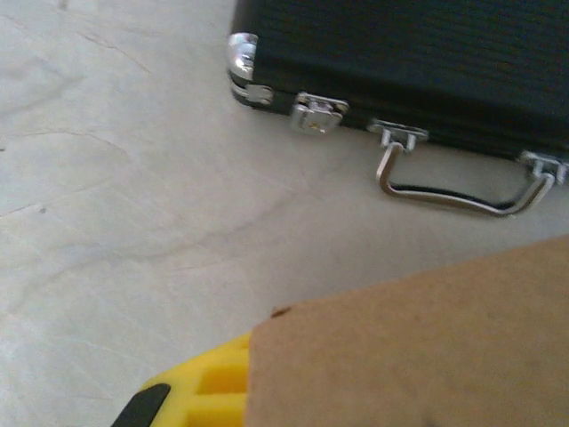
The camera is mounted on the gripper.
### Point (150, 345) is how far from the camera? [centimetres] Roughly is fine. Number only.
21

### Which one is farther, camera-wise: the black case at (400, 54) or point (465, 161)?
point (465, 161)

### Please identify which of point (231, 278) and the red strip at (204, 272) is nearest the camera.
no red strip visible

### If I'm looking through this camera, how far away is point (20, 299)? [centimetres] Roughly is fine. Number only.
20

